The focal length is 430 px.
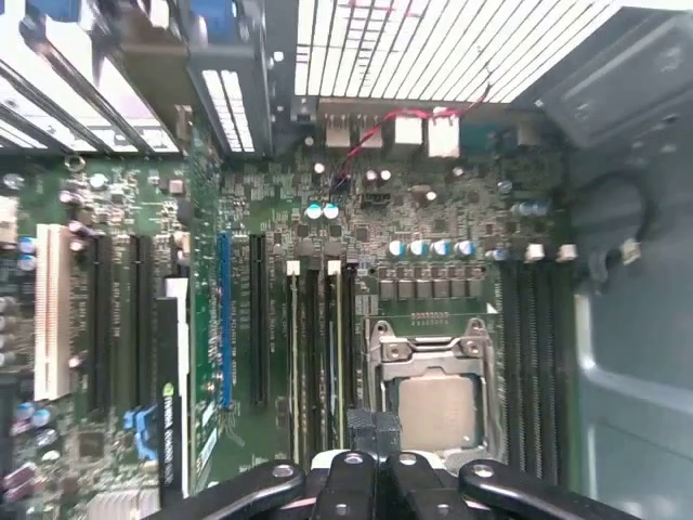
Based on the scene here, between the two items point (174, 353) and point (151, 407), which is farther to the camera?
point (151, 407)

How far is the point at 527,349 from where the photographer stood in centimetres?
25.2

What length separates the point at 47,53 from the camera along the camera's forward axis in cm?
13.3

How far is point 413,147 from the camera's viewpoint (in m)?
0.229

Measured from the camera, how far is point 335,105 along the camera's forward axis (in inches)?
8.45

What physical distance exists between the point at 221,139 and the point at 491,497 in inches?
7.16

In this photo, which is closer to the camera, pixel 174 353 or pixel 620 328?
pixel 174 353

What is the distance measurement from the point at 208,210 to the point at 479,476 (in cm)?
14.7

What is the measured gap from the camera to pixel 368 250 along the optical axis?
0.801 ft

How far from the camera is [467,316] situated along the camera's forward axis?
0.819 feet

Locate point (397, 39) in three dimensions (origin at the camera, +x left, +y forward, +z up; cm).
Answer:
(-2.0, 15.8, 8.4)

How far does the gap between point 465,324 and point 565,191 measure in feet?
0.339

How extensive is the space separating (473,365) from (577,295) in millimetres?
81

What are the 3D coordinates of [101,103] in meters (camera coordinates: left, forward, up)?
(0.096, 0.167, 0.064)

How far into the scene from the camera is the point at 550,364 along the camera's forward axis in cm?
25.3

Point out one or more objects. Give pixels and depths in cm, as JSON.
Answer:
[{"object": "shiny square processor socket", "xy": [433, 406], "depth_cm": 23.7}]

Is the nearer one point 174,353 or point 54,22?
point 54,22

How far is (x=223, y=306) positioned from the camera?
0.743 feet
